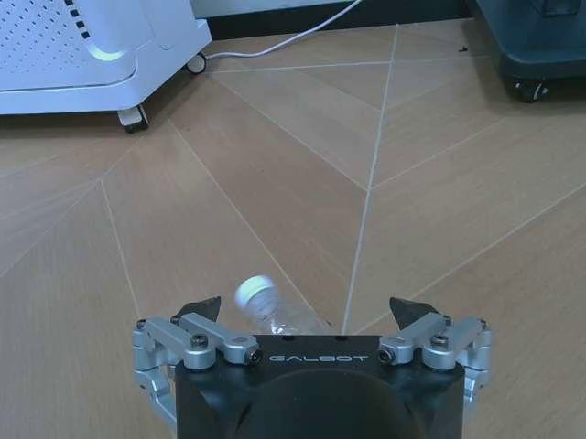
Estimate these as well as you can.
nearer to lens (the spot at (529, 45) / the spot at (388, 60)): the spot at (529, 45)
depth of the spot at (163, 198): 484 millimetres
depth at the spot at (98, 180): 544 millimetres
estimated 3D distance, the spot at (98, 180) to the spot at (163, 198): 139 millimetres
measured distance the spot at (142, 81) to the spot at (478, 122): 521 millimetres
the spot at (388, 60) distance from the spot at (529, 45): 290 millimetres
camera-to-spot at (478, 122) distance: 499 millimetres
farther item, the spot at (436, 31) vs the spot at (142, 81): the spot at (436, 31)
